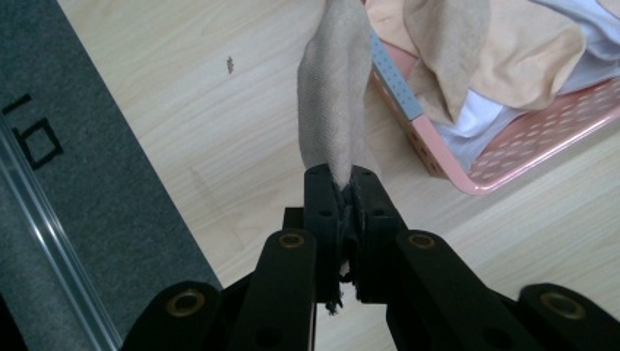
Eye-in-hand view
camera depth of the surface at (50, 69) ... 94.1 cm
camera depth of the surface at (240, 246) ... 29.4 cm
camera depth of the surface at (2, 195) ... 95.0 cm
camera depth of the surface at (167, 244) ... 92.5 cm
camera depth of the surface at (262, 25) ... 29.3 cm
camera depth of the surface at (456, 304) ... 5.1 cm
